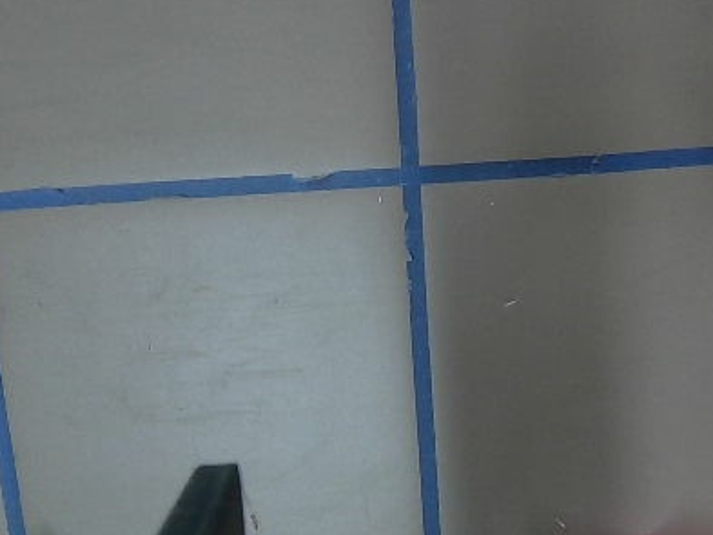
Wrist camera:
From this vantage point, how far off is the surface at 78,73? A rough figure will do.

Approximately 46 cm.

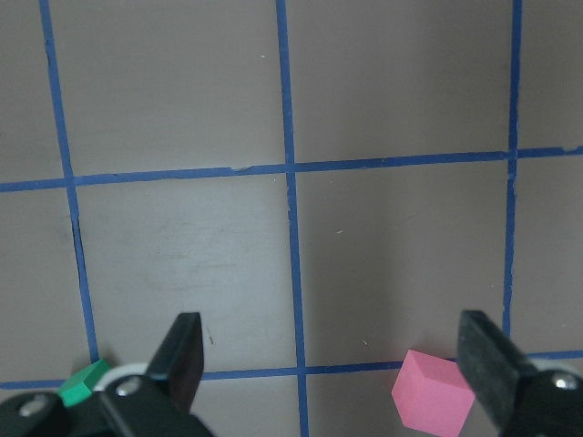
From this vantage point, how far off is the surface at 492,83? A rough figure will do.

Approximately 44 cm.

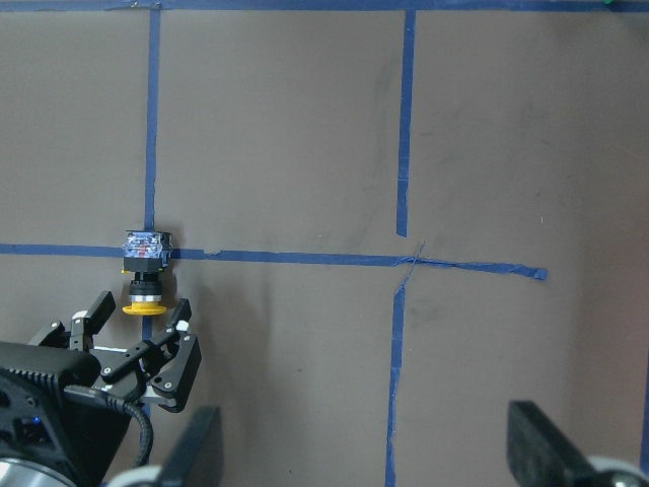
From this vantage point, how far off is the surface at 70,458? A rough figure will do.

Approximately 29 cm.

